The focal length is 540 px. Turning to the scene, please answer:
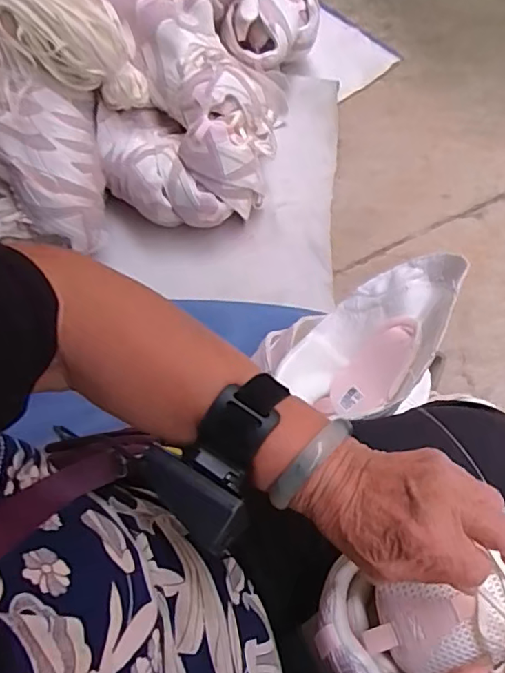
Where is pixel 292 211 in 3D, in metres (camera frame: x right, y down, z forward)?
(0.095, -0.242, 1.182)

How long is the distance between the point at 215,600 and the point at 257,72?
3.760ft

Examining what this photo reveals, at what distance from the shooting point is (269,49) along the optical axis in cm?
129.7

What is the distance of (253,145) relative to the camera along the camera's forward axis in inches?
42.15

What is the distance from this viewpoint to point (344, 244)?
1.109 meters

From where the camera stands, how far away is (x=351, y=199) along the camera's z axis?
116.5 centimetres

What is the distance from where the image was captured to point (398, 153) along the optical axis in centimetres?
122.5

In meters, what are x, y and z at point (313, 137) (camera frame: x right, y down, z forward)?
(0.150, -0.419, 1.284)

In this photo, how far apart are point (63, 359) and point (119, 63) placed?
0.925 m

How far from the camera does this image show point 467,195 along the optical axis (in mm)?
1133

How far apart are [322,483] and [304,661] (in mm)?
221

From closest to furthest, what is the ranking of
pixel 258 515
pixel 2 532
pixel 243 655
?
pixel 2 532, pixel 243 655, pixel 258 515

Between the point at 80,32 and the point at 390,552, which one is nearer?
the point at 390,552

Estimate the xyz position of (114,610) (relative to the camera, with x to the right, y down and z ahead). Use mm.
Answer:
(-62, 128, 241)

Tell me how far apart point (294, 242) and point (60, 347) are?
0.875 metres

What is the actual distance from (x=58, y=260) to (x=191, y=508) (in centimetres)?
15.3

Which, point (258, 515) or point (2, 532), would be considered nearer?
point (2, 532)

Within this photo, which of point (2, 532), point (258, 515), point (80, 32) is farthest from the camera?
point (80, 32)

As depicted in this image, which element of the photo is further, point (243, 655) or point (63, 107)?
point (63, 107)

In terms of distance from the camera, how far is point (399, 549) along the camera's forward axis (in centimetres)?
25.8

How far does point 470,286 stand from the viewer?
1.000 meters

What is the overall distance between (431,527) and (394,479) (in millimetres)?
34

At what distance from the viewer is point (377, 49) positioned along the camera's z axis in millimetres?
1439
